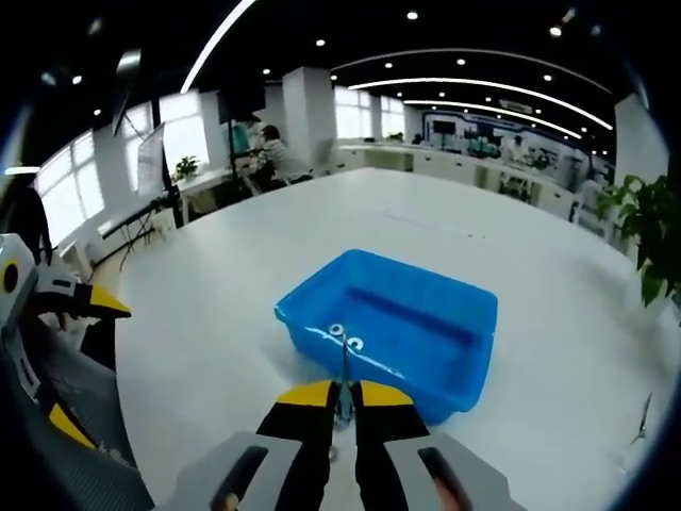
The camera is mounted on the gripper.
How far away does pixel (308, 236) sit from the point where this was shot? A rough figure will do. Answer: 41 centimeters.
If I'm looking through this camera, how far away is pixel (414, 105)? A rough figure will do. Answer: 482 centimeters.
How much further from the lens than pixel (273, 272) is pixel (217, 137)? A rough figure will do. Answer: 286 centimeters.
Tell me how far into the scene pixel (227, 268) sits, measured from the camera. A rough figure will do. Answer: 34 centimeters.
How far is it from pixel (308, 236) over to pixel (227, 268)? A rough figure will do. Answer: 16 centimeters.
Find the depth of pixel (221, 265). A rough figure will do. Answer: 35 centimeters.
